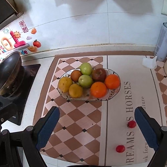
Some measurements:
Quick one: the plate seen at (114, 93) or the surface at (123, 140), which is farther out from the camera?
The plate seen at (114, 93)

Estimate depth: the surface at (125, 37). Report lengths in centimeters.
46 centimeters

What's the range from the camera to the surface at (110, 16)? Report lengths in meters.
0.37 meters

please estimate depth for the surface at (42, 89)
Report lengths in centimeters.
50 centimeters

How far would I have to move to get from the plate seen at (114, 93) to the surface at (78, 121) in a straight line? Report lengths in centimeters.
18 centimeters

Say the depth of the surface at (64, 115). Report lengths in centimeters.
40 centimeters

